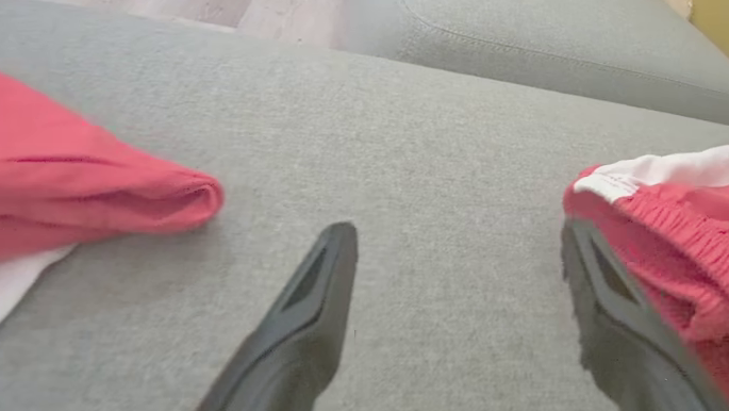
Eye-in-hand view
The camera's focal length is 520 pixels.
**What's the z-distance of the spot at x=293, y=382 from the camera?**
7.6 cm

**Compared with the spot at x=193, y=299, is the spot at x=341, y=74 farther from the camera? True or false?**
true

**Tell me the distance from the viewpoint to the spot at x=592, y=62.**
60.7 cm

**Is the spot at x=657, y=219 located more distant from the camera compared to the spot at x=441, y=84? True or false?**
false

